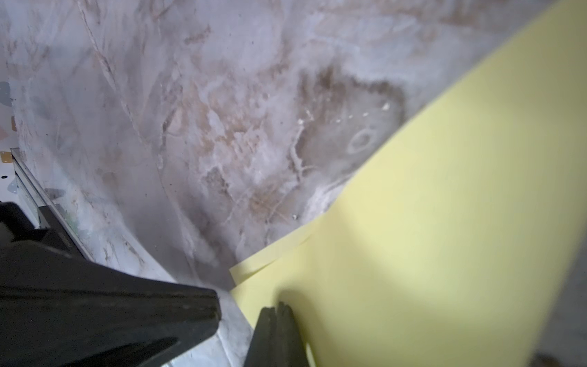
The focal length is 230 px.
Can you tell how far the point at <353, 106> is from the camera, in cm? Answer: 7.1 centimetres
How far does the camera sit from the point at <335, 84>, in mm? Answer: 73 millimetres
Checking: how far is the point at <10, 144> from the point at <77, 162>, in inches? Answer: 14.2 inches
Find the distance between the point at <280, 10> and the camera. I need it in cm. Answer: 7.8 centimetres
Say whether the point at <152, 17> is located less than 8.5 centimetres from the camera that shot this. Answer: No
